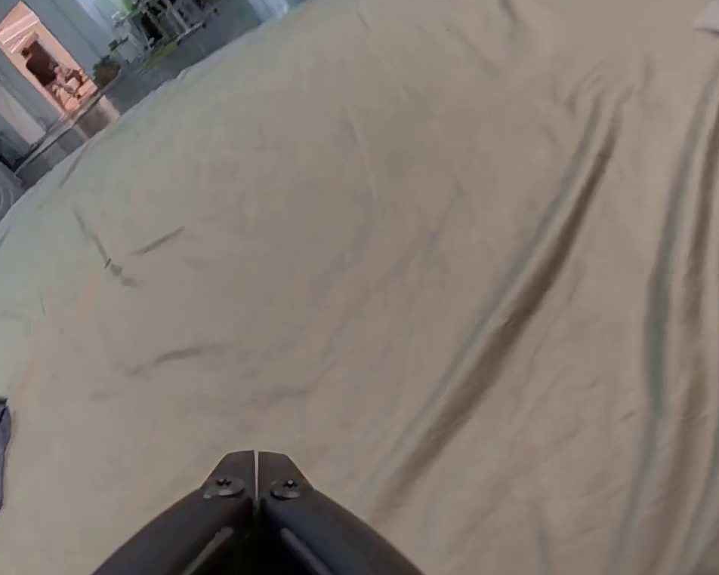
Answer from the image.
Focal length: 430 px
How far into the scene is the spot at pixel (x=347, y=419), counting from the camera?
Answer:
About 22.8 centimeters
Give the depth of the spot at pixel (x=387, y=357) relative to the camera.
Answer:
About 24.2 centimeters
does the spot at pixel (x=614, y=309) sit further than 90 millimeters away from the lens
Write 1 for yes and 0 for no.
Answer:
1
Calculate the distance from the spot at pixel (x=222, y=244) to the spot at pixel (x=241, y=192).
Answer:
About 7.3 centimeters
